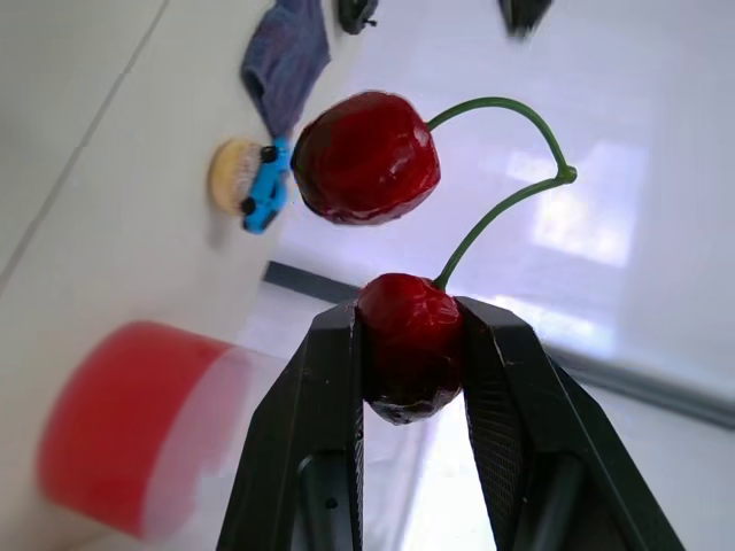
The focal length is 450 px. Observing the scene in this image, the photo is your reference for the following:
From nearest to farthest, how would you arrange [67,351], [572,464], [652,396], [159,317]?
[572,464] → [67,351] → [159,317] → [652,396]

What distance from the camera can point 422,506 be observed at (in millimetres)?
688

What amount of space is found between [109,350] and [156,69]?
206 millimetres

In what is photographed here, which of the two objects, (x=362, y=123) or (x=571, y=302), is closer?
(x=362, y=123)

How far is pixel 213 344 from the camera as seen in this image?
1.198 feet

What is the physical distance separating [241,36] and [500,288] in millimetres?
562

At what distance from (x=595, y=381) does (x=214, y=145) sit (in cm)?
69.5

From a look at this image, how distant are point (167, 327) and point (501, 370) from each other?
361 mm

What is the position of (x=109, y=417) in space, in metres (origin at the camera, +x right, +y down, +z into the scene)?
(-0.175, 0.095, 0.304)

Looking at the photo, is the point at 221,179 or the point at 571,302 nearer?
the point at 221,179

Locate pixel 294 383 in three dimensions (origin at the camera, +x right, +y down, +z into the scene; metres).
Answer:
(-0.011, 0.016, 0.069)

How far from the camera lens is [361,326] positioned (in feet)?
0.291

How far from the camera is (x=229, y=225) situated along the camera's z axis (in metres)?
0.489

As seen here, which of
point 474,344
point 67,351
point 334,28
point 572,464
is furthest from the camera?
point 334,28

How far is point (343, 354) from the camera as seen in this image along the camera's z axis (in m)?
0.075

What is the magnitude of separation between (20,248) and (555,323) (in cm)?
73.9

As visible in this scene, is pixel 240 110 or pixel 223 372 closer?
pixel 223 372

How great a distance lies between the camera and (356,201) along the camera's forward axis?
0.086m

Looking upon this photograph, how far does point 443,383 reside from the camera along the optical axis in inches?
3.46

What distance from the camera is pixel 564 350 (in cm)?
76.3

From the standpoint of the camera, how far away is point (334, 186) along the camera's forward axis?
0.085 meters

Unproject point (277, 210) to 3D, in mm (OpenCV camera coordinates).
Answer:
(-91, -68, 455)

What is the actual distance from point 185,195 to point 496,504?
38.0cm
